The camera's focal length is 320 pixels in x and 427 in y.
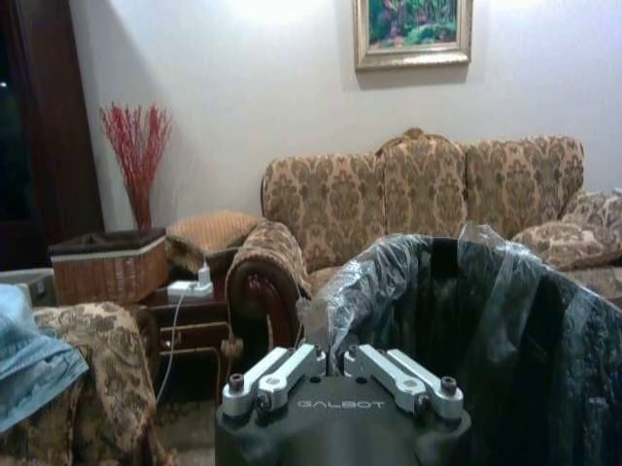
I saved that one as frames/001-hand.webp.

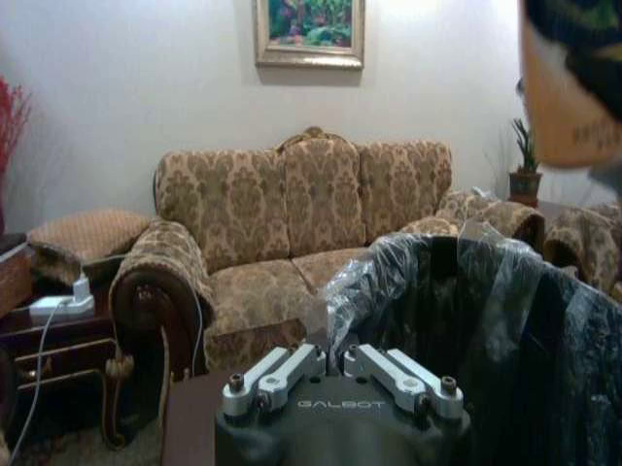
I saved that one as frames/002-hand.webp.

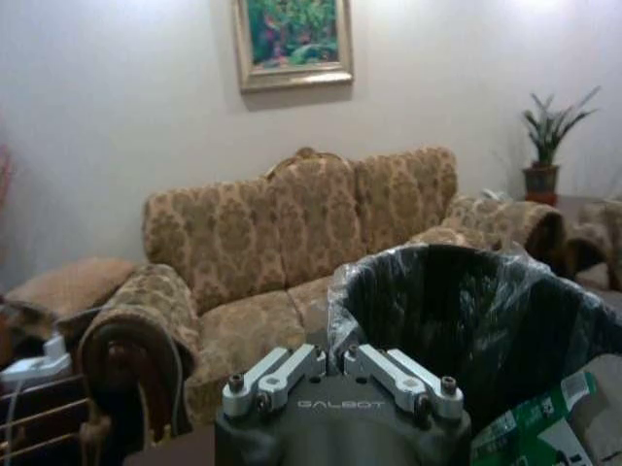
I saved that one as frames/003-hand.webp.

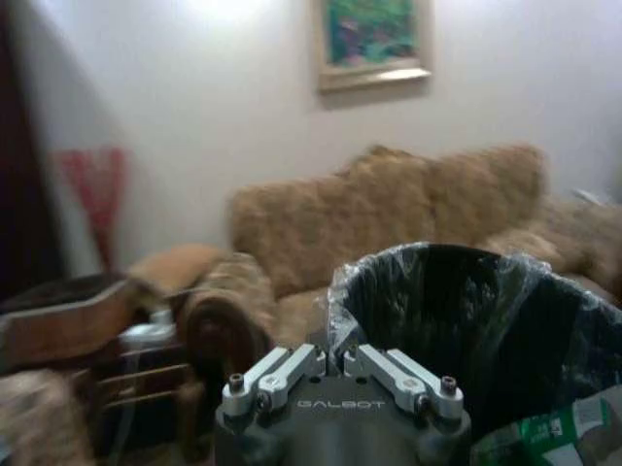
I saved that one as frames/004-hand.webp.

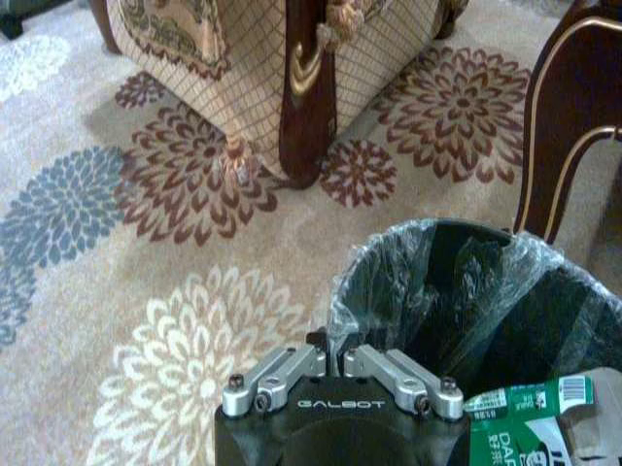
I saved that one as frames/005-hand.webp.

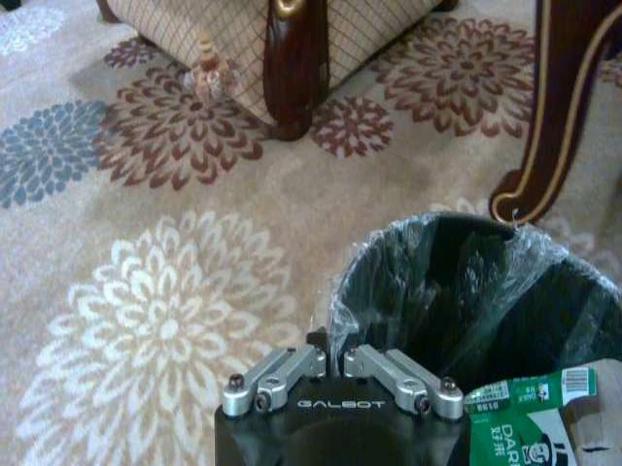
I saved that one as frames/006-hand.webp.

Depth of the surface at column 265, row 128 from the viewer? 0.91 metres
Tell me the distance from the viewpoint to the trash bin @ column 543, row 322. 0.27 metres
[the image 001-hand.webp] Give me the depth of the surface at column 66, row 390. 0.76 metres
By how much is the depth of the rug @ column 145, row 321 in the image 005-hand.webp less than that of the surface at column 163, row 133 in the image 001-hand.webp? 1.36 metres
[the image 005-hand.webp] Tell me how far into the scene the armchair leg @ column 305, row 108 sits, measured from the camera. 0.77 metres
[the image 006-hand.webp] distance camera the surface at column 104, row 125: 0.97 metres
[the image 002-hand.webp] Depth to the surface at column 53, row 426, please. 1.34 metres
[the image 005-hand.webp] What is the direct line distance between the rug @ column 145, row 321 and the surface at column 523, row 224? 0.86 metres
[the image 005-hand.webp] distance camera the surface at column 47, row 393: 0.68 metres
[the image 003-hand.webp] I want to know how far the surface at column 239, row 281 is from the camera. 1.80 metres
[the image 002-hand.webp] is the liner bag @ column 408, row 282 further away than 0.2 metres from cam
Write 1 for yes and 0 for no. 1
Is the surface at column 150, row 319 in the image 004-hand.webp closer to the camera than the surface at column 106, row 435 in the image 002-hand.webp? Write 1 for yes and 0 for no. 0
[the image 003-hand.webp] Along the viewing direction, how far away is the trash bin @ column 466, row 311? 0.34 metres
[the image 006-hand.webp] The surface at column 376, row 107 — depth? 0.94 metres
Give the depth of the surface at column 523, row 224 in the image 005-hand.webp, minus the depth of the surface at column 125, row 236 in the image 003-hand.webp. -1.28 metres
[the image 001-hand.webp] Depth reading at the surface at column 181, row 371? 1.54 metres
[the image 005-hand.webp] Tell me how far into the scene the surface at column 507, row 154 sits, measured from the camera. 0.97 metres
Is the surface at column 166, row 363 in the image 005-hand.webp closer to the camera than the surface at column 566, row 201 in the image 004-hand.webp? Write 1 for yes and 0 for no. 1
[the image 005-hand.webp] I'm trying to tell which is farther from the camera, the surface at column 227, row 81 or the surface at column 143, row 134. the surface at column 143, row 134
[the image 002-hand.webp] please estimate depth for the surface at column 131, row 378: 1.33 metres
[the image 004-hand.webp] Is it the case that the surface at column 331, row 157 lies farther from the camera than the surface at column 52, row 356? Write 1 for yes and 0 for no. 1
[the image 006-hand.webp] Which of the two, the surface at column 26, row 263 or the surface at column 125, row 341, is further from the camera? the surface at column 26, row 263
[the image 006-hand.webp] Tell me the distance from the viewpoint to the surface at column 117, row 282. 0.64 metres
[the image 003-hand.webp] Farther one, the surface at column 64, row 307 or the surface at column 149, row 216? the surface at column 149, row 216
